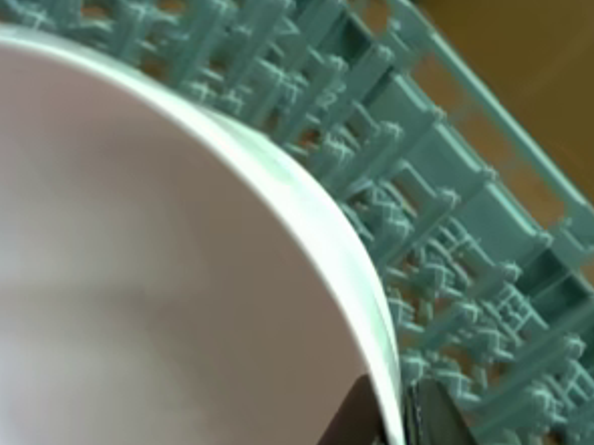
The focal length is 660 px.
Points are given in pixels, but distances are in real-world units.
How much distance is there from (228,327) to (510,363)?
1.060 feet

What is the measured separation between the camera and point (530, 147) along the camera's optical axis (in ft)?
1.390

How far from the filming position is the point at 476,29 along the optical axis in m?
0.670

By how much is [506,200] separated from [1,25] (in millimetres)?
335

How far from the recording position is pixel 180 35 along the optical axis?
0.430 metres

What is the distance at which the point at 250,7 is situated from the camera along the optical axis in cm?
49.2

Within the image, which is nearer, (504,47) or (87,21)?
(87,21)

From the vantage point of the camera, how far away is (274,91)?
1.493 ft

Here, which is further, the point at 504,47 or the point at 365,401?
the point at 504,47

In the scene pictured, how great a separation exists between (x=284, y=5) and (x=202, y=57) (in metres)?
0.104

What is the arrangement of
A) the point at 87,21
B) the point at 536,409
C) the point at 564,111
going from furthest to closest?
1. the point at 564,111
2. the point at 87,21
3. the point at 536,409

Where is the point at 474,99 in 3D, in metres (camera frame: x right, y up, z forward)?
(0.124, 0.086, 0.441)

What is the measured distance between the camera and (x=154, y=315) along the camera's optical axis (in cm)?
16.2

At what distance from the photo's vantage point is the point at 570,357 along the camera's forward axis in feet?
1.249

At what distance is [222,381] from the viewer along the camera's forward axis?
0.156 meters

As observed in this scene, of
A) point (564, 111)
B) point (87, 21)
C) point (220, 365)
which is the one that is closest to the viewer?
point (220, 365)

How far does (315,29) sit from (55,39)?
197 millimetres

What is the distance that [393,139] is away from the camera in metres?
0.473

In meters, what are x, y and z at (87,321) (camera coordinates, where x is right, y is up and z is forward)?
(-0.048, -0.023, 0.166)

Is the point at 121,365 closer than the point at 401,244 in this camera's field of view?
Yes

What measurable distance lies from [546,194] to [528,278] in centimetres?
6.5

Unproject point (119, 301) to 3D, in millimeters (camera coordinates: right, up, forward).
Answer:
(-41, -18, 163)

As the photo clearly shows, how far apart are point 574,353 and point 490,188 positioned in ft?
0.426
